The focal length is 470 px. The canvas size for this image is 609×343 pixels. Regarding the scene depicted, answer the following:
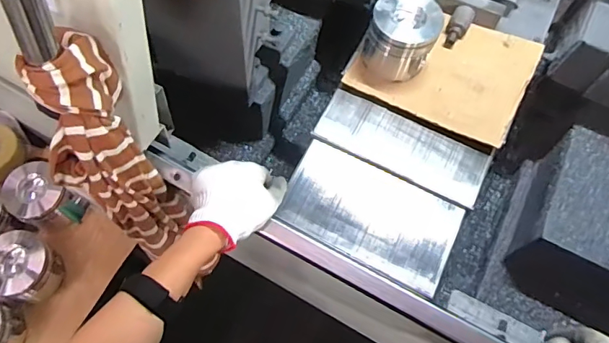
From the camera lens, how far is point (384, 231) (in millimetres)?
628

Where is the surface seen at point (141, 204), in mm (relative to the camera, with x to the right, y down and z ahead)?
(-183, 37, 510)

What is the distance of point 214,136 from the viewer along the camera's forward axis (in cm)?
102.6

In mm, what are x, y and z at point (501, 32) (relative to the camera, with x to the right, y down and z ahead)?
(301, -217, 760)

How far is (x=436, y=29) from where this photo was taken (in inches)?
25.45

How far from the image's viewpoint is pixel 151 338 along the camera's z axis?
17.15 inches

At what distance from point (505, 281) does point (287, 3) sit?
0.66 m

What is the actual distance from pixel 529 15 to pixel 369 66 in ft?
0.92

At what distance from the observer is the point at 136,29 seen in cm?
42.9

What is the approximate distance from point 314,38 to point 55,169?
643 millimetres

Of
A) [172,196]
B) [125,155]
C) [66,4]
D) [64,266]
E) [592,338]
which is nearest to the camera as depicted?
[66,4]

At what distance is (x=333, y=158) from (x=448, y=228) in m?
0.17

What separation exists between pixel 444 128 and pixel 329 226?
8.44 inches

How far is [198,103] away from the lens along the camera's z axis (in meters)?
1.00

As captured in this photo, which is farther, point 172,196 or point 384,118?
point 384,118

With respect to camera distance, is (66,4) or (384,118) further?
(384,118)

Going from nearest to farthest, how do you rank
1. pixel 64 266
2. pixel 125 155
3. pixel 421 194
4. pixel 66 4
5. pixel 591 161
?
1. pixel 66 4
2. pixel 125 155
3. pixel 421 194
4. pixel 64 266
5. pixel 591 161

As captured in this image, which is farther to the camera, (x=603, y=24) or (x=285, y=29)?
(x=285, y=29)

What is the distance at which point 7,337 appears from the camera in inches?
24.65

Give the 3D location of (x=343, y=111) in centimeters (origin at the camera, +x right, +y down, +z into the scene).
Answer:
(5.4, -8.8, 69.4)

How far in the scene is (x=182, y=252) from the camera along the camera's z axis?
47.6 centimetres

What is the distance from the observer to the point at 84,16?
1.346 feet
